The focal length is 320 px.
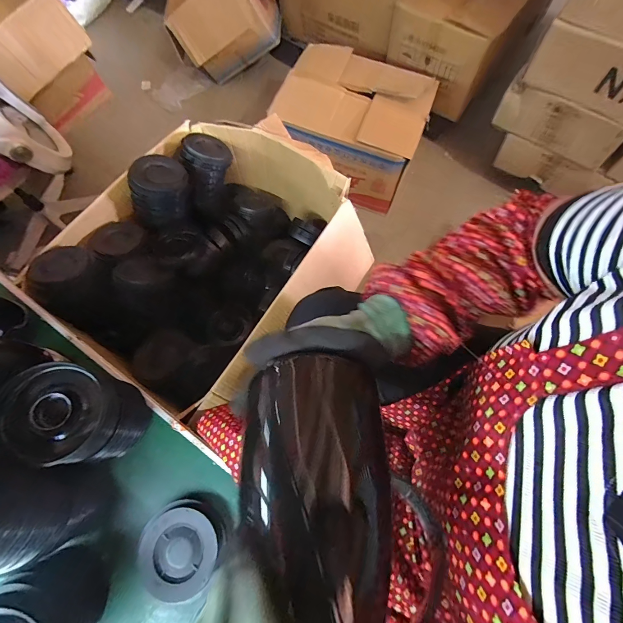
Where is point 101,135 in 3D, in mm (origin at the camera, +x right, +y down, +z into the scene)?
(-1246, -1043, 1924)

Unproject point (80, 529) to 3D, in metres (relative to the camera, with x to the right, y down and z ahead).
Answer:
(-0.343, 0.323, 0.482)

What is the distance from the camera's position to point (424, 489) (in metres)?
0.35

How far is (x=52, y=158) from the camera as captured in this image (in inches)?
44.46

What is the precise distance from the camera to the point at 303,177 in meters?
0.83

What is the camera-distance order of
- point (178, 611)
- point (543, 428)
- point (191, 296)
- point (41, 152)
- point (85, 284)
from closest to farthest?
1. point (543, 428)
2. point (178, 611)
3. point (85, 284)
4. point (191, 296)
5. point (41, 152)

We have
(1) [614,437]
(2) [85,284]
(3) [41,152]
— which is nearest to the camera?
(1) [614,437]

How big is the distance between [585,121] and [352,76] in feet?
3.01

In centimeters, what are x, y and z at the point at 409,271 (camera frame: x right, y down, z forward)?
(9.5, -3.9, 31.5)

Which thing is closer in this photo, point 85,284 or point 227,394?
point 227,394

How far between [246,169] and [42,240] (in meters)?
1.26

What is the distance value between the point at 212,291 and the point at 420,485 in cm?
65.0

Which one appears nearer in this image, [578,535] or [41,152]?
[578,535]

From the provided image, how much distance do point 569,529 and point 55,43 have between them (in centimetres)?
230.9

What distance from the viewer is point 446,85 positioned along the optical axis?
1.50 metres

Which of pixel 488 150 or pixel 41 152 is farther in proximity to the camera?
pixel 488 150

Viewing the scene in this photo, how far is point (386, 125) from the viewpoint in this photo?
1.31 m

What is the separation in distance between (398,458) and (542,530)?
223mm

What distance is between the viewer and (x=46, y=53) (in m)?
1.48

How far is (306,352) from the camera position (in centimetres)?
29.4

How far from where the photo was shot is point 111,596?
458mm

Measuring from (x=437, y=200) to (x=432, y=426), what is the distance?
1.43m

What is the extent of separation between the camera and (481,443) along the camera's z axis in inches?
10.34
